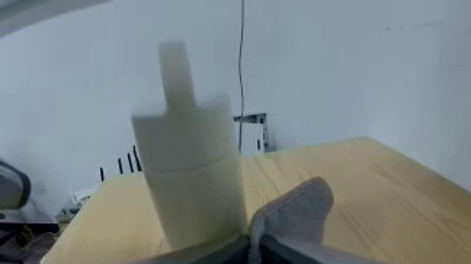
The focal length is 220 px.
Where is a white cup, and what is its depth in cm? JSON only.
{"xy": [189, 164], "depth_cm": 10.6}
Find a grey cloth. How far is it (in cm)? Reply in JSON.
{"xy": [288, 208], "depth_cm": 11.9}
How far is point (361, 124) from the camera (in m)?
0.530
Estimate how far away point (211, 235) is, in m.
0.128
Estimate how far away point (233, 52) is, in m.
0.962
